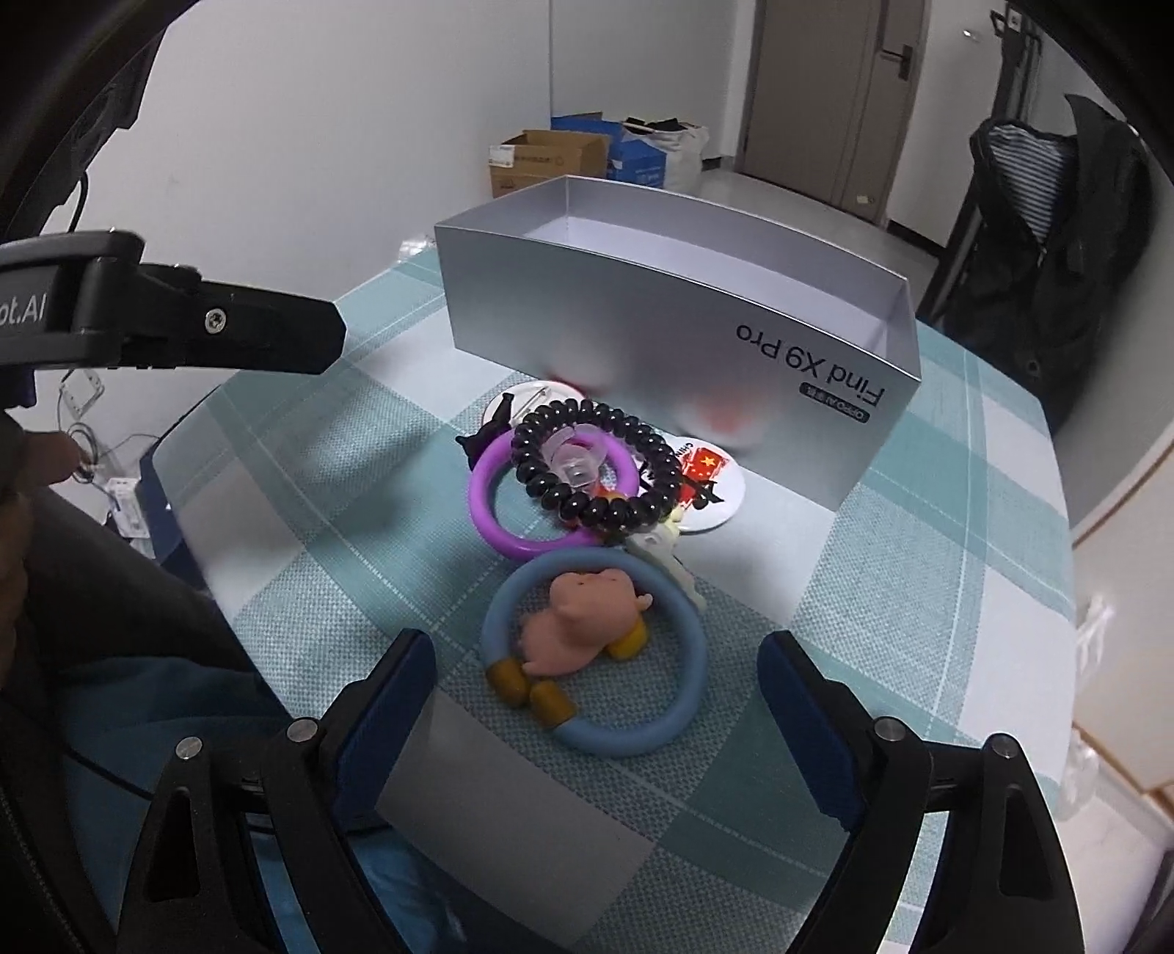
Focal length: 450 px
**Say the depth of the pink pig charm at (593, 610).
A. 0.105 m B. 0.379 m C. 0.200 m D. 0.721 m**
A.

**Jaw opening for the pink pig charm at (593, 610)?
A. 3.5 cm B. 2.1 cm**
B.

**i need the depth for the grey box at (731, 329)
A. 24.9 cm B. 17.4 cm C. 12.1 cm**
C.

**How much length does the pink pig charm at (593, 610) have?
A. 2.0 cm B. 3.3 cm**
B.

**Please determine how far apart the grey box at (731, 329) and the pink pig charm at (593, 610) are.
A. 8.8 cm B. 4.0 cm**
A.

